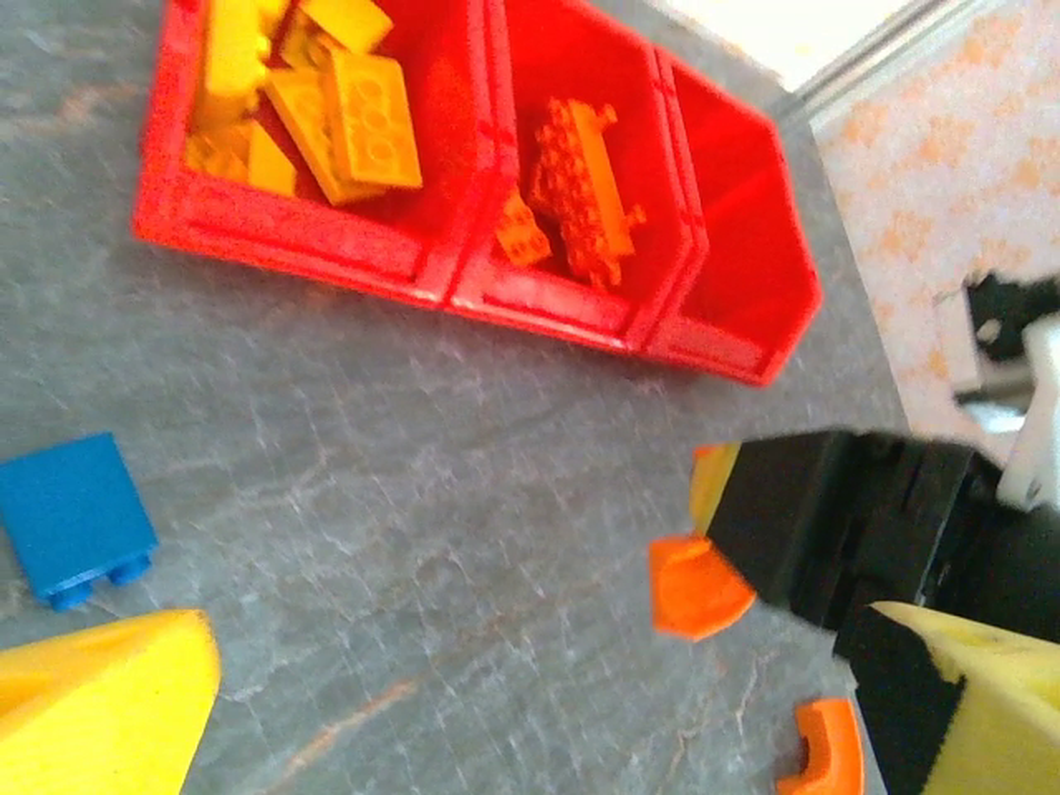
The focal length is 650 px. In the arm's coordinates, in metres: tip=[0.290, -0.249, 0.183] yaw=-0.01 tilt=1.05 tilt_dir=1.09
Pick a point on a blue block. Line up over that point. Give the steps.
Blue block: pixel (75, 520)
Spot straight below the gripper: (221, 670)
Gap right in the picture ≈ -0.053 m
Gap up in the picture ≈ 0.037 m
Picture right, in the arm's axes = (cos(yaw), sin(yaw)) = (cos(-0.01), sin(-0.01)) = (1.000, -0.010)
Picture up, in the arm's axes = (-sin(yaw), cos(yaw)) = (0.010, 1.000)
Move = gap right × picture right + gap up × picture up = -0.053 × (1.000, -0.010) + 0.037 × (0.010, 1.000) = (-0.053, 0.038) m
Goal = tip + move = (0.290, -0.249) + (-0.053, 0.038) = (0.237, -0.211) m
Distance to move = √((-0.053)² + 0.038²) = 0.065 m
Lined up before moving (within 0.02 m)? 0.065 ≥ 0.02, so no
